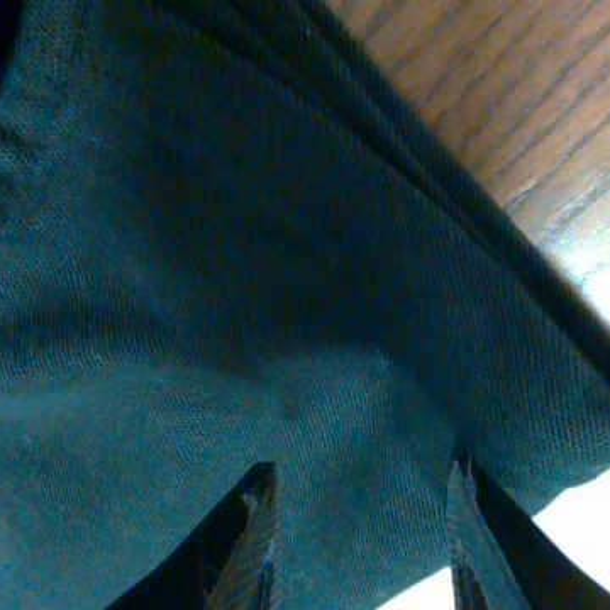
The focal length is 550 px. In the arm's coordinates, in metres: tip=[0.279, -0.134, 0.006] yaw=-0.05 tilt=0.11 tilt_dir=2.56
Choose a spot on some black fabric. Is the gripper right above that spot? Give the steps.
Black fabric: pixel (209, 285)
Spot straight below the gripper: (369, 436)
Error right in the image ~ -0.031 m
Error up in the image ~ 0.032 m
Image right, in the arm's axes = (cos(yaw), sin(yaw)) = (cos(-0.05), sin(-0.05)) = (0.999, -0.050)
Image up, in the arm's axes = (-sin(yaw), cos(yaw)) = (0.050, 0.999)
Move = error right * image right + error up * image up = -0.031 * (0.999, -0.050) + 0.032 * (0.050, 0.999) = (-0.029, 0.034) m
Target = tip + move = (0.279, -0.134) + (-0.029, 0.034) = (0.250, -0.100) m
Length of the move = sqrt((-0.029)**2 + 0.034**2) = 0.045 m
Lined up (within 0.02 m)? 0.045 >= 0.02, so no
